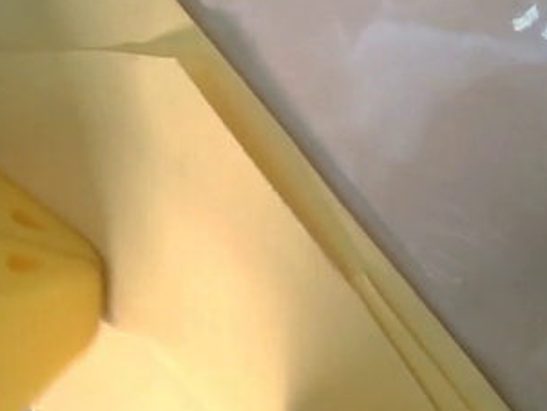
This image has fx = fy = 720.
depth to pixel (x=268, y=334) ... 93mm
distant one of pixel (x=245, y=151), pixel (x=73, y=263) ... Pixel (x=73, y=263)
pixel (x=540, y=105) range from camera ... 64mm
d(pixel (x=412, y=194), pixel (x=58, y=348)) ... 64mm
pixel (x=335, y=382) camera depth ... 87mm
